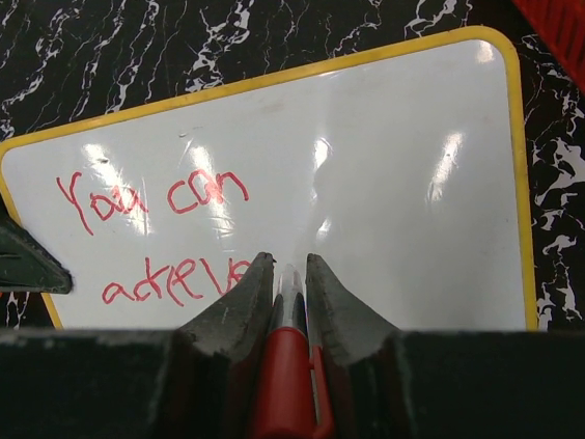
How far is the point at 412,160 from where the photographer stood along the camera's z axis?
0.201 metres

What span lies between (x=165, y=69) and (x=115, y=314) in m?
0.306

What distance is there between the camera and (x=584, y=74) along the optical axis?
0.924 ft

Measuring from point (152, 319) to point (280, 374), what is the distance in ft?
0.659

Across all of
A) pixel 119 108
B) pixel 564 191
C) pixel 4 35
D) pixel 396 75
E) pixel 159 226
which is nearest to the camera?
pixel 396 75

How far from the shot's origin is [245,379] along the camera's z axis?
0.059m

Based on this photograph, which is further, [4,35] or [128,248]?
[4,35]

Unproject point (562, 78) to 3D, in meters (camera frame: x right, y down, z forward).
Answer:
(0.212, -0.111, 0.312)

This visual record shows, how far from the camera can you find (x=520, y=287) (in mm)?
210

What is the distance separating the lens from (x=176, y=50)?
1.519 ft

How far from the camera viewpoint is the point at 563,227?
27.3 cm

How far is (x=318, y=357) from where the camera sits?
8.2 centimetres

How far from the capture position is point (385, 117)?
0.197m

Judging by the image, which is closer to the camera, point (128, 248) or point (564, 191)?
point (128, 248)

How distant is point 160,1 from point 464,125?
0.464m

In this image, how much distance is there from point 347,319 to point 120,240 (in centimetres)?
19.5

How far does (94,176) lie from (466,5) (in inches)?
13.76

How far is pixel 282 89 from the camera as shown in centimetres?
20.2

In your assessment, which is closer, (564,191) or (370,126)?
(370,126)

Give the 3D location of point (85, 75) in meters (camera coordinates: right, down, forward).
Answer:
(-0.255, -0.178, 0.496)

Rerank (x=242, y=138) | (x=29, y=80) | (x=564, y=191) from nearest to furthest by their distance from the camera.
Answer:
(x=242, y=138), (x=564, y=191), (x=29, y=80)

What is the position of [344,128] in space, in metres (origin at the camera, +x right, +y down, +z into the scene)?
(0.026, -0.046, 0.202)

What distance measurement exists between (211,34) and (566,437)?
0.496m
